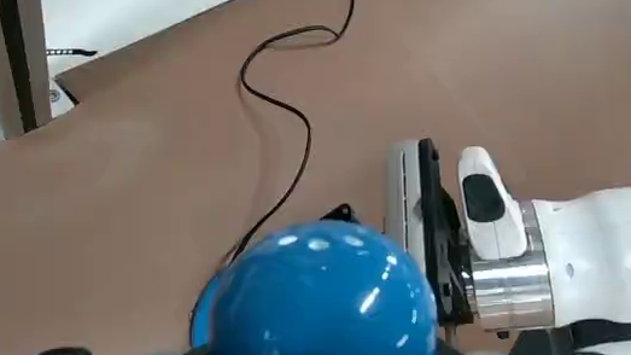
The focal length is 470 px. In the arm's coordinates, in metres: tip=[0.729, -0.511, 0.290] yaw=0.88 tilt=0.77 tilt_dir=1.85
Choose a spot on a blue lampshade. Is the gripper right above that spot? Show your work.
Blue lampshade: at (320, 332)
Going straight down, the gripper lands at: (339, 314)
Error right in the image ≈ -0.025 m
Error up in the image ≈ -0.013 m
Image right, in the arm's axes = (cos(yaw), sin(yaw)) = (cos(0.88), sin(0.88)) = (0.637, 0.771)
Image up, in the arm's axes = (-sin(yaw), cos(yaw)) = (-0.771, 0.637)
Move = error right * image right + error up * image up = -0.025 * (0.637, 0.771) + (-0.013) * (-0.771, 0.637) = (-0.006, -0.028) m
Goal = tip + move = (0.729, -0.511) + (-0.006, -0.028) = (0.723, -0.539) m
Distance to move = sqrt((-0.006)^2 + (-0.028)^2) = 0.029 m
Lined up (within 0.02 m)? 0.029 >= 0.02, so no
